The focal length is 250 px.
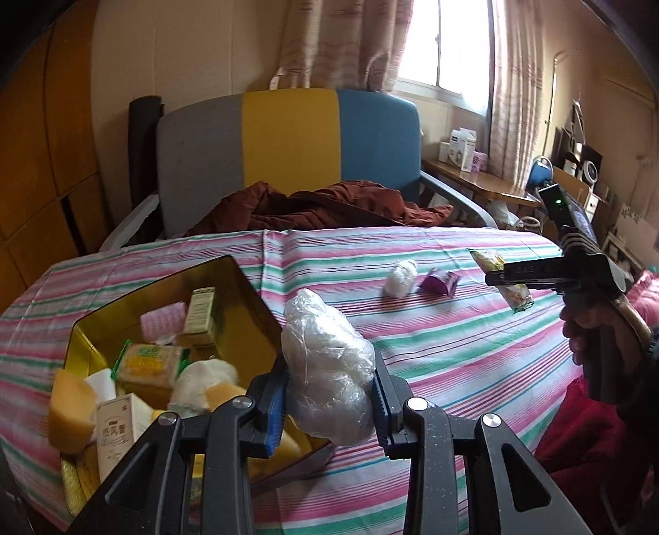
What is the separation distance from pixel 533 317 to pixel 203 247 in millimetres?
621

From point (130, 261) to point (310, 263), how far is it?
0.390 metres

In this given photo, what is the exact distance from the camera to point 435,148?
1.227m

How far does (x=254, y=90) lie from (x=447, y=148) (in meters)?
1.065

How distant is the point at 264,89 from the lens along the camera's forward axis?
0.876 metres

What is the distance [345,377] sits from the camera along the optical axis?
0.091 meters

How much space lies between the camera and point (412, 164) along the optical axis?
0.962 m

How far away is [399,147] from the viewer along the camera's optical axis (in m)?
0.918

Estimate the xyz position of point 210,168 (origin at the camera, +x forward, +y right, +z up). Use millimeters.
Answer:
(817, -452, 458)

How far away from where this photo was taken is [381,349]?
0.279 metres

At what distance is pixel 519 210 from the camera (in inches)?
42.11

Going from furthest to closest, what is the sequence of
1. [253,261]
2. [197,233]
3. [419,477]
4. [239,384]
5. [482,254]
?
1. [197,233]
2. [253,261]
3. [482,254]
4. [239,384]
5. [419,477]

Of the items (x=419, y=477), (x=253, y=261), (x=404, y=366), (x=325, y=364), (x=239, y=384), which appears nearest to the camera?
(x=419, y=477)

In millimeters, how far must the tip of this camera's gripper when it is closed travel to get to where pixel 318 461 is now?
106

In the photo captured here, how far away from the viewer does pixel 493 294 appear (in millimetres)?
374

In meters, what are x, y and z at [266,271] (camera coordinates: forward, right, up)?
(0.387, -0.096, 0.025)

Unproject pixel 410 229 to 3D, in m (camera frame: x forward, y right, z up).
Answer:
(0.528, 0.182, 0.128)

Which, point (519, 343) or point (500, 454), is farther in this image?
point (519, 343)

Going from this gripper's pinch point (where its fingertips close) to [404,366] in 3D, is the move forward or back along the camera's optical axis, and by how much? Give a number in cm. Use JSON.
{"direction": "forward", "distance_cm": 13.2}

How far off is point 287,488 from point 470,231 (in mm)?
644

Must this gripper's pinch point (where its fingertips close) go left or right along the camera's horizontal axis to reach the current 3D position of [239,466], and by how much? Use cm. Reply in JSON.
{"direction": "left", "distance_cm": 2.2}

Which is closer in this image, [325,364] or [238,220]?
[325,364]

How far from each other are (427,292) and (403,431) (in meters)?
0.330

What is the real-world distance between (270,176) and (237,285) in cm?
69.0

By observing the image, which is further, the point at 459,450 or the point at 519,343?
the point at 519,343

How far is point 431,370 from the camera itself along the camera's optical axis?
258mm

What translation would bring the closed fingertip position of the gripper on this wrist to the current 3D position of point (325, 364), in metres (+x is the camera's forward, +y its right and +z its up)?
(-0.039, -0.001, 0.006)
